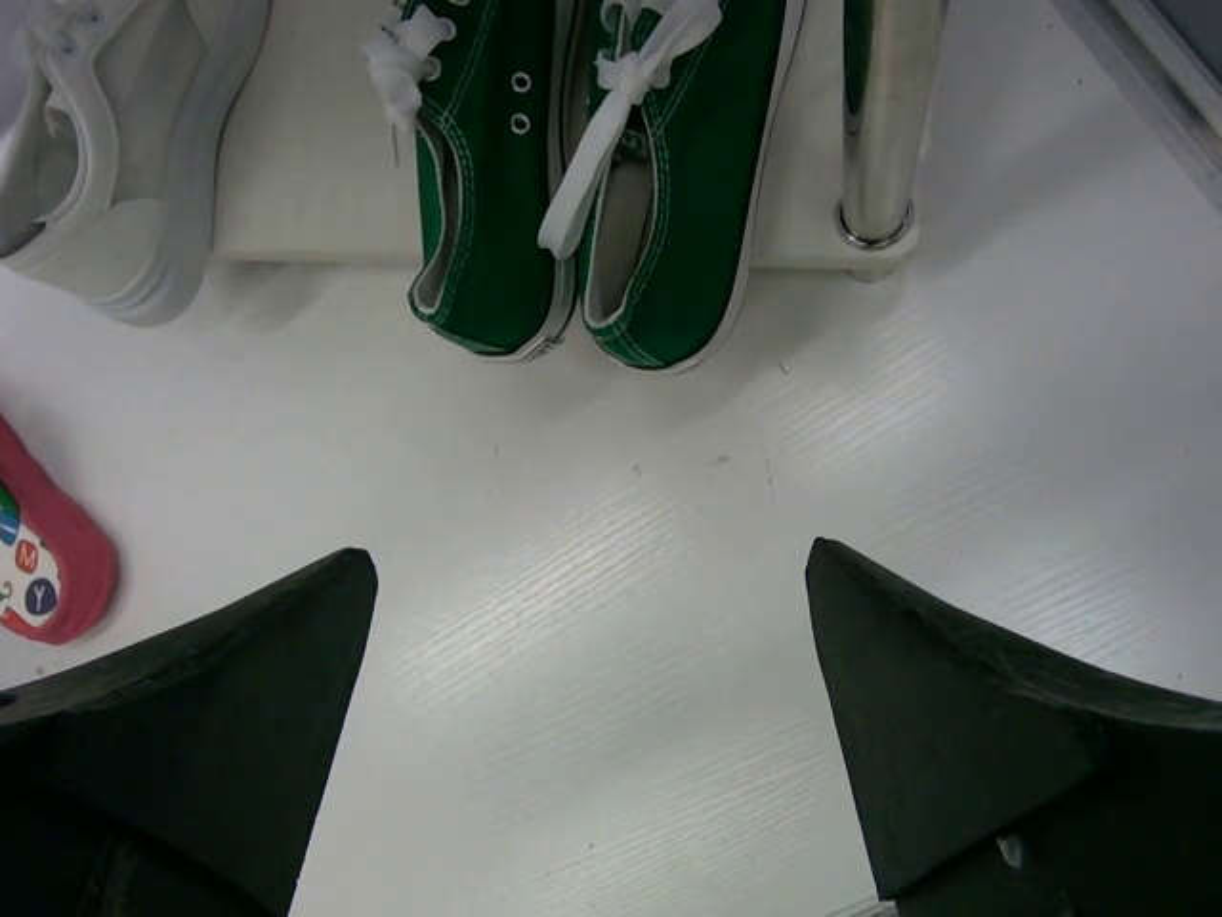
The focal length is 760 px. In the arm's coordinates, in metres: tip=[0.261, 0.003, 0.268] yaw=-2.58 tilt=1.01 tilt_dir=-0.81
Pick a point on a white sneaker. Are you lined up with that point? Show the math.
White sneaker: at (107, 176)
Spot straight below the gripper: (756, 548)
Offset right in the image ≈ -0.271 m
Offset up in the image ≈ 0.175 m
Image right, in the arm's axes = (cos(yaw), sin(yaw)) = (cos(-2.58), sin(-2.58)) = (-0.846, -0.533)
Image up, in the arm's axes = (-sin(yaw), cos(yaw)) = (0.533, -0.846)
Move = offset right * image right + offset up * image up = -0.271 * (-0.846, -0.533) + 0.175 * (0.533, -0.846) = (0.323, -0.004) m
Target = tip + move = (0.261, 0.003) + (0.323, -0.004) = (0.584, -0.001) m
Length of the move = sqrt(0.323^2 + (-0.004)^2) = 0.323 m
Lined up (within 0.02 m)? 0.323 >= 0.02, so no
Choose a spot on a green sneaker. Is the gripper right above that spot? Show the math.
Green sneaker: at (655, 201)
Spot straight below the gripper: (756, 548)
Offset right in the image ≈ -0.015 m
Offset up in the image ≈ 0.130 m
Image right, in the arm's axes = (cos(yaw), sin(yaw)) = (cos(-2.58), sin(-2.58)) = (-0.846, -0.533)
Image up, in the arm's axes = (-sin(yaw), cos(yaw)) = (0.533, -0.846)
Move = offset right * image right + offset up * image up = -0.015 * (-0.846, -0.533) + 0.130 * (0.533, -0.846) = (0.082, -0.102) m
Target = tip + move = (0.261, 0.003) + (0.082, -0.102) = (0.343, -0.099) m
Length of the move = sqrt(0.082^2 + (-0.102)^2) = 0.131 m
Lined up (within 0.02 m)? 0.131 >= 0.02, so no
